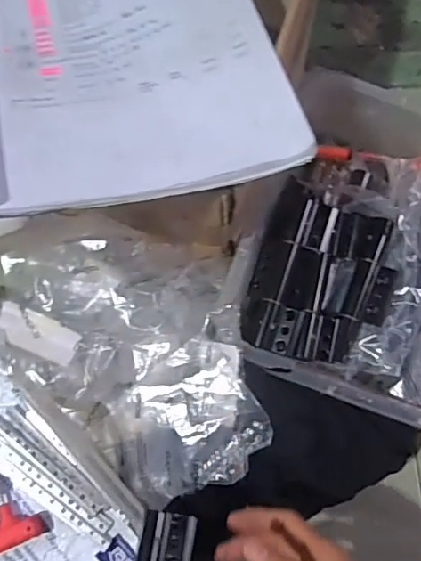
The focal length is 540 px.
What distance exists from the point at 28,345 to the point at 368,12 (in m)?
0.476

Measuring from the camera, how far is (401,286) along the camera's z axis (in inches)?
18.45

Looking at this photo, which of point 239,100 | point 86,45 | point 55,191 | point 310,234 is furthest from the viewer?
point 310,234

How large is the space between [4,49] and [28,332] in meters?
0.216

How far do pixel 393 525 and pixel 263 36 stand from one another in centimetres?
43.4

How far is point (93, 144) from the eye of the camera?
1.157ft

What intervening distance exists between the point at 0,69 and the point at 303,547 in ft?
1.289

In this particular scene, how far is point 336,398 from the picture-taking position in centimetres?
43.9

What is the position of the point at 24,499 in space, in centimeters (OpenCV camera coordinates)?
(-17.3, 20.5, 49.4)

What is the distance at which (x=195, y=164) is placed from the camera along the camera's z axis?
0.339 m

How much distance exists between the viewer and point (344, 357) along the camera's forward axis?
0.469 m

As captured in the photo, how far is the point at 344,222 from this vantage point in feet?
1.569

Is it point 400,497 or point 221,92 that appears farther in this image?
point 400,497

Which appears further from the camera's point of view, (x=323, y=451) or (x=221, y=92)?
(x=323, y=451)

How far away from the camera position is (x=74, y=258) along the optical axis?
1.572 ft

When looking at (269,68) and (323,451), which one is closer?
(269,68)

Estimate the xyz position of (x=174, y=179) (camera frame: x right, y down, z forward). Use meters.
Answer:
(-0.021, -0.060, 0.335)

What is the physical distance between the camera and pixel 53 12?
1.411 feet

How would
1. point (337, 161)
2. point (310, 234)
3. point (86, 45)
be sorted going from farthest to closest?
point (337, 161), point (310, 234), point (86, 45)

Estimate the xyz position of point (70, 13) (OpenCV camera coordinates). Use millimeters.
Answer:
(-103, -197, 428)

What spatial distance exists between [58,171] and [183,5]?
166 mm

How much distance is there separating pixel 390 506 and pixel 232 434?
18.4 cm

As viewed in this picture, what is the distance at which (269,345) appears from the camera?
0.456 meters
